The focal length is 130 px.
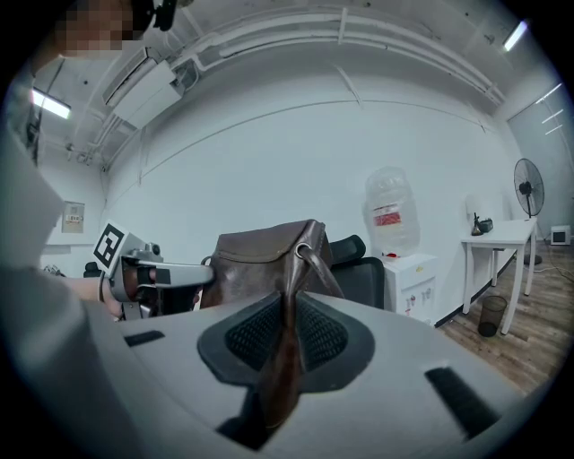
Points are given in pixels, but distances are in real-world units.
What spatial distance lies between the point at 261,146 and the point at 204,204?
64.6 cm

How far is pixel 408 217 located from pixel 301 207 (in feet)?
2.052

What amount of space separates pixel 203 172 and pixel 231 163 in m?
0.291

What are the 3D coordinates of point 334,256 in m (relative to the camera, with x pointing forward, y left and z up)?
(0.713, -0.256, -0.173)

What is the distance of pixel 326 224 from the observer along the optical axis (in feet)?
2.822

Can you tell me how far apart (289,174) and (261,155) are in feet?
0.903

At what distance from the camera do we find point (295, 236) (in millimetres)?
128

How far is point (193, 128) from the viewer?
1093mm

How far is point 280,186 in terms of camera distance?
91.4cm

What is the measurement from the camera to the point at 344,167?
0.865 m

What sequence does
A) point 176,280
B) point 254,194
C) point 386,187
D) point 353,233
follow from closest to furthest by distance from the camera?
point 176,280 → point 386,187 → point 353,233 → point 254,194

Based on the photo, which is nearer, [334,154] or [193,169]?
[334,154]

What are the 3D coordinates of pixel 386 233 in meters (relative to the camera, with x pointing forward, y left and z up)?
(0.638, -0.527, -0.043)

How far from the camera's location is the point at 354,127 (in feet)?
2.853

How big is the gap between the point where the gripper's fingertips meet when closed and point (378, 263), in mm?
757

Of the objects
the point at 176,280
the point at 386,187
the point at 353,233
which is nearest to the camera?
the point at 176,280

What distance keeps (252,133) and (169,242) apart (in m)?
1.243

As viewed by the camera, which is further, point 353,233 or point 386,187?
point 353,233

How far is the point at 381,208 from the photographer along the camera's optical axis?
25.10 inches

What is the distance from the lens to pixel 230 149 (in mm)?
995

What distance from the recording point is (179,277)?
0.436 feet

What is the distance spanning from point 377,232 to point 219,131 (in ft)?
4.975

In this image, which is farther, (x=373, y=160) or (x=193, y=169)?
(x=193, y=169)

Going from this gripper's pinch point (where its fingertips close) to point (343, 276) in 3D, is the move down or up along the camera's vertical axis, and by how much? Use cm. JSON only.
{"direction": "down", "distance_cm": 23.3}

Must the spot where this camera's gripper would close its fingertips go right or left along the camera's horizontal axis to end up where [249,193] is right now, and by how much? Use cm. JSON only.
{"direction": "left", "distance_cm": 27.1}

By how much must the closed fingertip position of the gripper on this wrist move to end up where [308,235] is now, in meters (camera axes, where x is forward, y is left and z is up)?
(0.020, -0.026, 0.044)

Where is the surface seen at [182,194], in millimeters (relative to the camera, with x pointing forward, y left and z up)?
(1035, 965, 287)
